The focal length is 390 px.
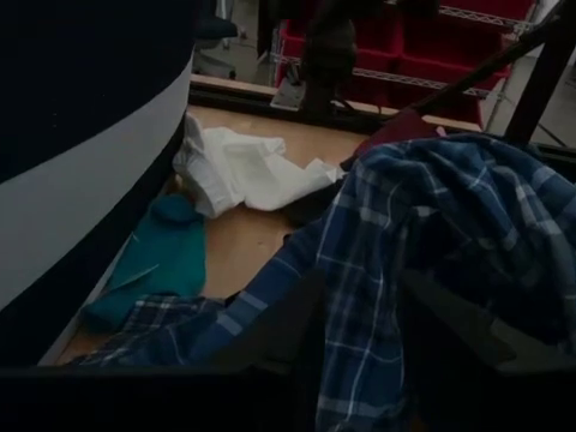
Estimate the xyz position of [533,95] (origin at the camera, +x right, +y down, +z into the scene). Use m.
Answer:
(0.409, -0.202, 0.607)

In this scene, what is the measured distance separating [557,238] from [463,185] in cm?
4.0

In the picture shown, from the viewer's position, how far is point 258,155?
1.450ft

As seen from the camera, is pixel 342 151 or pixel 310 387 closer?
pixel 310 387

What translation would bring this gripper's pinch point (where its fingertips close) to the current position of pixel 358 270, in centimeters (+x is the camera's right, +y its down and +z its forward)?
(1.0, 0.4, 6.3)

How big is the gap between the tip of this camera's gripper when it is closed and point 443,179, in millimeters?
76

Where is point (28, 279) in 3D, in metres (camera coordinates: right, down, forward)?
(-0.130, 0.032, 0.207)

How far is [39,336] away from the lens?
237 mm

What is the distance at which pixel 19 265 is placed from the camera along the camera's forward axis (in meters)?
0.20

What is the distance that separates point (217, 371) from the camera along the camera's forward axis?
0.118 ft

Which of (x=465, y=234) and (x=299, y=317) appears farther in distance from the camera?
(x=465, y=234)

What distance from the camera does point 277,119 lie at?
0.69 metres

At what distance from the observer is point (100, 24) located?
18.6 centimetres

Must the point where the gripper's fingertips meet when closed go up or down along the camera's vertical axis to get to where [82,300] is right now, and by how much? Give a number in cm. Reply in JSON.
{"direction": "down", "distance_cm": 3.8}

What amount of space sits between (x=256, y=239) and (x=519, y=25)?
6.556 feet

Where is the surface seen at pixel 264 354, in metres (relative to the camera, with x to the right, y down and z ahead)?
(-0.004, 0.022, 0.061)

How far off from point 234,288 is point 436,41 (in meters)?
2.02

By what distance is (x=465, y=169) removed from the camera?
0.516 feet

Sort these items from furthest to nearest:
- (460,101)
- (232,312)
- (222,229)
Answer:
(460,101)
(222,229)
(232,312)

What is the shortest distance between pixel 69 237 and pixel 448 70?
2000 mm

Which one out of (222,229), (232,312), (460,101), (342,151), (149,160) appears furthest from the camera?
(460,101)

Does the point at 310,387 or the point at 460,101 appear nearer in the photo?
the point at 310,387

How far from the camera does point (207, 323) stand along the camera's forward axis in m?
0.24

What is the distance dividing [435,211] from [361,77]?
1953mm

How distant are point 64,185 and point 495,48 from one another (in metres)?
2.19

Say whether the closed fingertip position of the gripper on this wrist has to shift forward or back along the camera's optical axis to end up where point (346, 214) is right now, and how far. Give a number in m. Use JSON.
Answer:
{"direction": "forward", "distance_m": 0.064}

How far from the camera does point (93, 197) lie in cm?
24.4
